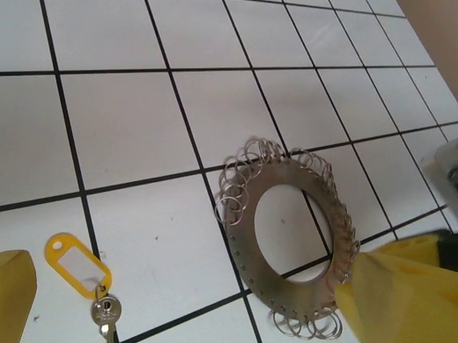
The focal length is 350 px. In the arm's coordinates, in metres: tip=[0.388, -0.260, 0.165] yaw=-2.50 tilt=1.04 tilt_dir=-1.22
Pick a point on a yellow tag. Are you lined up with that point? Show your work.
Yellow tag: at (77, 255)
Going straight down, the gripper lands at: (83, 304)
Offset right in the image ≈ -0.008 m
Offset up in the image ≈ 0.029 m
Image right, in the arm's axes = (cos(yaw), sin(yaw)) = (cos(-2.50), sin(-2.50)) = (-0.801, -0.598)
Image up, in the arm's axes = (-sin(yaw), cos(yaw)) = (0.598, -0.801)
Move = offset right × image right + offset up × image up = -0.008 × (-0.801, -0.598) + 0.029 × (0.598, -0.801) = (0.024, -0.018) m
Goal = tip + move = (0.388, -0.260) + (0.024, -0.018) = (0.412, -0.278) m
Distance to move = √(0.024² + (-0.018)²) = 0.030 m
Lined up (within 0.02 m)? 0.030 ≥ 0.02, so no
